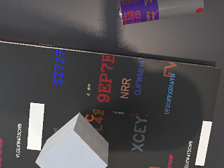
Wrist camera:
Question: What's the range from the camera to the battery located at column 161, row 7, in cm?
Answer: ~21.9 cm.

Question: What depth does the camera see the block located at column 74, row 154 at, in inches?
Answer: ~8.3 in.

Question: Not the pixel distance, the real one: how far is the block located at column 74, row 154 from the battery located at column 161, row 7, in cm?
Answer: ~12.8 cm.

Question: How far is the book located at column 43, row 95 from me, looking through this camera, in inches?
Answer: ~9.4 in.

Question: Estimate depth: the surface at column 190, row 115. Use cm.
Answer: ~24.2 cm.

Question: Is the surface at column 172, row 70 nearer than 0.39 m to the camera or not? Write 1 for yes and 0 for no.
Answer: 1

